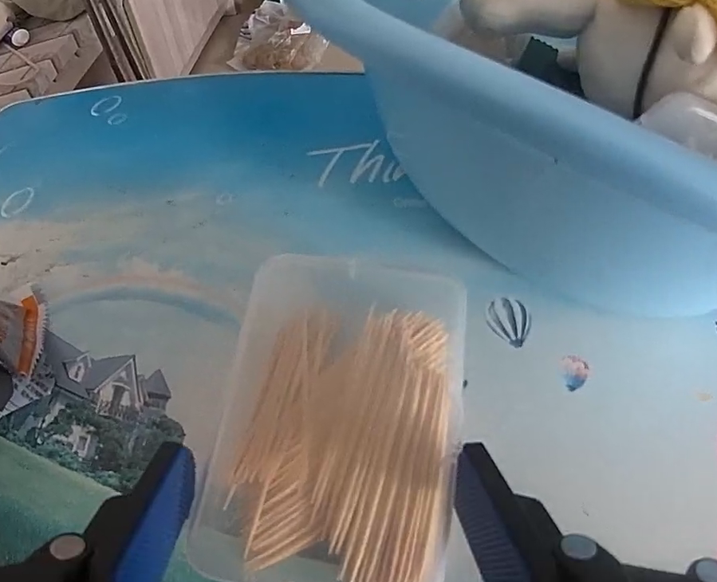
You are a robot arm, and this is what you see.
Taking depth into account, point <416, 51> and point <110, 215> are 16 cm apart.
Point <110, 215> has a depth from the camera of 19 cm.
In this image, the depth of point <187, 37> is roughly 104 cm.
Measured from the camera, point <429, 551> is 11 cm away.
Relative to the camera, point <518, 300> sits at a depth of 16 cm.
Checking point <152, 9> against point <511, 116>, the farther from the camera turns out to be point <152, 9>.
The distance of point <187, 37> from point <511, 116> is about 121 cm.
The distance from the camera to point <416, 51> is 8 cm.
